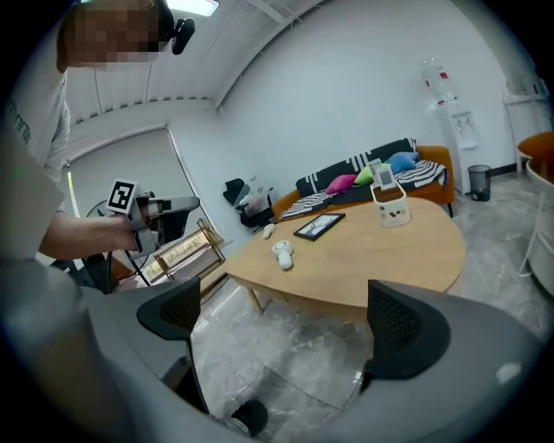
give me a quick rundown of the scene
It's a fisheye view of a white-walled room with a light wooden table in the middle and an orange couch with colorful pillows behind it. A person on the left, face blurred, has a handheld device with a square black-and-white marker. A water dispenser stands against the wall on the right.
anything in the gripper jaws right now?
No, nothing
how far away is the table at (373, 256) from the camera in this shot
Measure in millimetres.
About 264 millimetres.
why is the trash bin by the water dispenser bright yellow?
It isn't yellow, the bin by the water dispenser is black or dark grey.
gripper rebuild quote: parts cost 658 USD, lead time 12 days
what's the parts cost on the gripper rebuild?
The parts cost is 658 USD.
